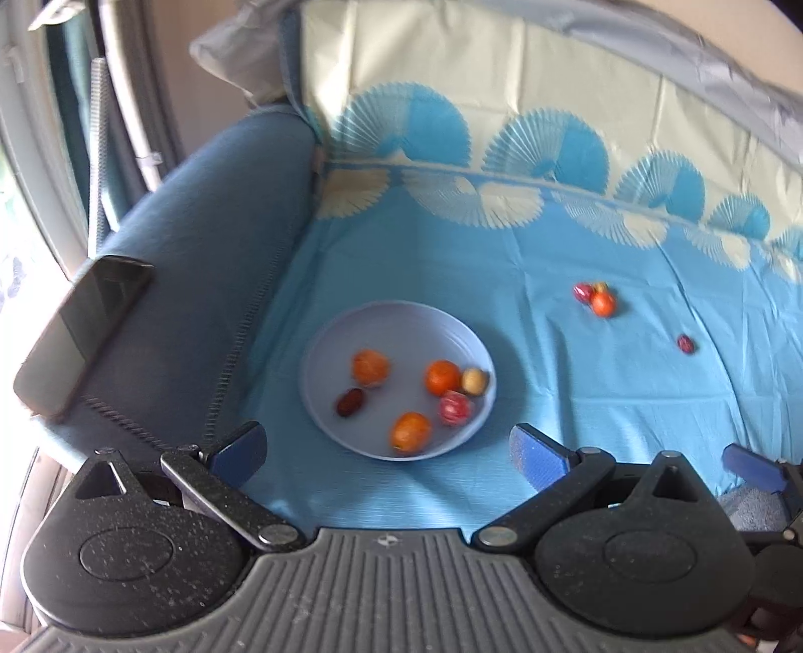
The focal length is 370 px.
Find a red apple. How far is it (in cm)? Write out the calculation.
Pixel: (455, 408)
Opposite edges: (455, 391), (455, 426)
Span in the image = 426 - 391 = 35 px
Physical span: about 3.3 cm
Distance from the camera = focal length * physical span / span in the image = 370 * 3.3 / 35 = 34.9 cm
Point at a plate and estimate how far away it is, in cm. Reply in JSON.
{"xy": [352, 322], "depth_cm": 42.2}
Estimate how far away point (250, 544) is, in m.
0.06
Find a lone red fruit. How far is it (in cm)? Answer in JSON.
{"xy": [686, 344], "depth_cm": 40.7}
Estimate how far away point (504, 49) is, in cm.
49.9
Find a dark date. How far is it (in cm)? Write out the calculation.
Pixel: (350, 402)
Opposite edges: (337, 414), (363, 390)
Span in the image = sqrt((363 - 337)^2 + (414 - 390)^2) = 35 px
Physical span: about 3.4 cm
Distance from the camera = focal length * physical span / span in the image = 370 * 3.4 / 35 = 35.9 cm
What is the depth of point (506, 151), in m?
0.62
